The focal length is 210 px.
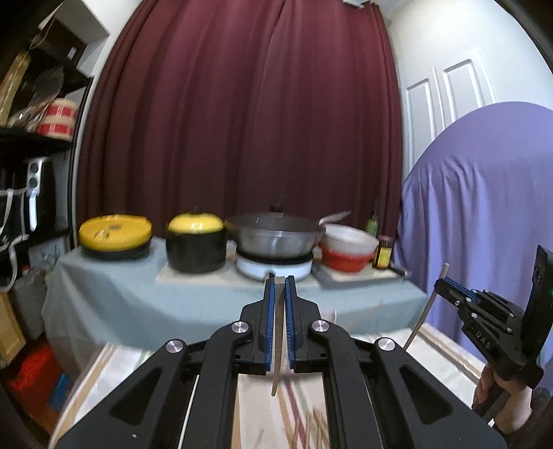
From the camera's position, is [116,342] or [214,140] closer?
[116,342]

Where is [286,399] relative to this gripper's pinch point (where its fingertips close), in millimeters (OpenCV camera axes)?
(15, 297, 193)

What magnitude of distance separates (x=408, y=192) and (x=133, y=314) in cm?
123.7

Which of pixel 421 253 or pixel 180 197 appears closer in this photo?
pixel 421 253

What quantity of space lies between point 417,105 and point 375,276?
1.010 m

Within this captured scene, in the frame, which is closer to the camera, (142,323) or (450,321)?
(142,323)

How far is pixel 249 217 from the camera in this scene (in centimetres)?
65.9

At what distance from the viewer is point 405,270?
29.38 inches

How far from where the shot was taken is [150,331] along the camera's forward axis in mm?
474

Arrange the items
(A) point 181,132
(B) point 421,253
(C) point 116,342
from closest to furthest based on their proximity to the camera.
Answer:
(C) point 116,342 → (B) point 421,253 → (A) point 181,132

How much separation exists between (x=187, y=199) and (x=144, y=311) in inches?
24.56

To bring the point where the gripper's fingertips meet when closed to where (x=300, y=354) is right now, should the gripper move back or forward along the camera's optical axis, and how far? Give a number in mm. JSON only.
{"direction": "back", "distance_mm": 64}

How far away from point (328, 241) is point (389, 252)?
26.6 centimetres

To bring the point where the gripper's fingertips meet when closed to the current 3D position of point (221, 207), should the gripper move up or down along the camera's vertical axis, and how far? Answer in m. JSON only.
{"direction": "up", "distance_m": 0.158}

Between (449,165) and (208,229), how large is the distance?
0.987 meters

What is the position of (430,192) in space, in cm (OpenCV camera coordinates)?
(68.2, -17.7, 76.1)

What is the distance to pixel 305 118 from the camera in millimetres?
948

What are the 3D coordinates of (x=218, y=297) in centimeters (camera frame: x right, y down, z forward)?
(-16.7, 18.2, 55.1)

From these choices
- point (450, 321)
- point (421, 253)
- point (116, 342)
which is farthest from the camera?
point (421, 253)

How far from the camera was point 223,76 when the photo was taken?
0.820 meters

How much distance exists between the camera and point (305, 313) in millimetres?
90

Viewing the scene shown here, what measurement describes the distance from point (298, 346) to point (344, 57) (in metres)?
1.416

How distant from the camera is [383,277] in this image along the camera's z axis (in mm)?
697

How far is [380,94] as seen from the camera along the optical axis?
0.857 meters

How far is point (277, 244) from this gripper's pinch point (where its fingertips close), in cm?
44.3

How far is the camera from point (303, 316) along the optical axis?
0.089 meters

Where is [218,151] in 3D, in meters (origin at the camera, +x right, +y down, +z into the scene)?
(-0.290, -0.388, 0.936)
